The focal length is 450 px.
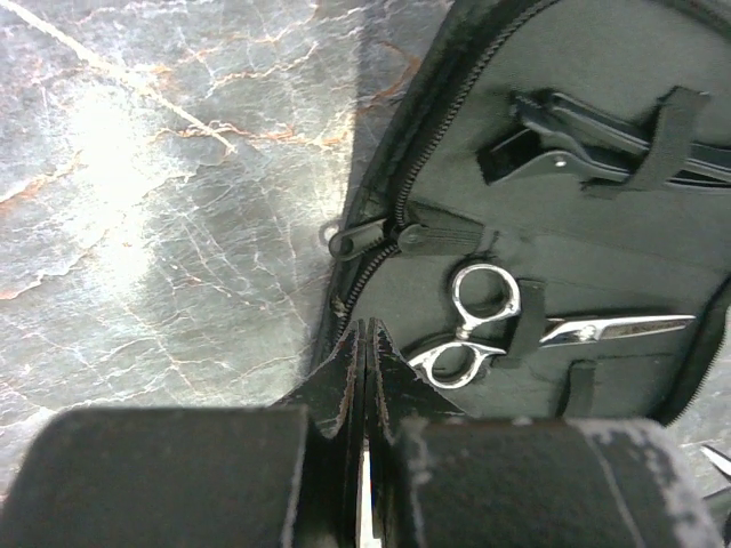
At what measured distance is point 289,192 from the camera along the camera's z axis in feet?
0.478

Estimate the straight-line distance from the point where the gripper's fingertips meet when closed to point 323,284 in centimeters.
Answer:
2.6

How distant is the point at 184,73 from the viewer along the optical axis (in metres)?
0.123

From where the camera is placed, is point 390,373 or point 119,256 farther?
point 119,256

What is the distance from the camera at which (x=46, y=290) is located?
134 millimetres

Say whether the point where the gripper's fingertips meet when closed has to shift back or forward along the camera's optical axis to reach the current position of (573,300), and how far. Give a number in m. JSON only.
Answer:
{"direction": "forward", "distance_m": 0.052}

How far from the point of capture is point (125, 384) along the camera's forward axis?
0.508 feet

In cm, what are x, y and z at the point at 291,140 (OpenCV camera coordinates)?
(-2.5, -4.2, 13.9)

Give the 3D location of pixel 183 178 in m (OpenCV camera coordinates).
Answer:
(-0.057, -0.029, 0.134)

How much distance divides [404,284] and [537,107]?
73mm

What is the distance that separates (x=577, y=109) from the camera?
0.137m

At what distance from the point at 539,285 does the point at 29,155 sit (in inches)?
7.14

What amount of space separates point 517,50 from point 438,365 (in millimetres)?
121

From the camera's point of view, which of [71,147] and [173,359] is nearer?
[71,147]

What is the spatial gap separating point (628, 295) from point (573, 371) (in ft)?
0.146

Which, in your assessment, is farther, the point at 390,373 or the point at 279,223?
the point at 279,223

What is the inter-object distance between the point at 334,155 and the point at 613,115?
0.302 ft

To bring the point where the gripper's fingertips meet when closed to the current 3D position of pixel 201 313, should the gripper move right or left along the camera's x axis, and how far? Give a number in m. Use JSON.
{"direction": "left", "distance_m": 0.057}

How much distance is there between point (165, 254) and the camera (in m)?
0.141

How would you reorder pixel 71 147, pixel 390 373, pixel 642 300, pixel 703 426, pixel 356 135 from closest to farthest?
pixel 390 373, pixel 71 147, pixel 356 135, pixel 642 300, pixel 703 426

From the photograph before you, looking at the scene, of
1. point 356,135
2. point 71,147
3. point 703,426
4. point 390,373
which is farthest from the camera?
point 703,426

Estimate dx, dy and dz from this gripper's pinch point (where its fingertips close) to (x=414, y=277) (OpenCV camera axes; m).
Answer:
(0.017, -0.018, 0.017)

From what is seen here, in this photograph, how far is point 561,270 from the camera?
0.624 feet

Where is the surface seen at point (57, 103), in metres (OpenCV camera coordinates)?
(-0.083, -0.045, 0.117)

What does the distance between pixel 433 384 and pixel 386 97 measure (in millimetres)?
115

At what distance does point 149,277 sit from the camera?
5.61 inches

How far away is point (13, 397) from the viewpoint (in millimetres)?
145
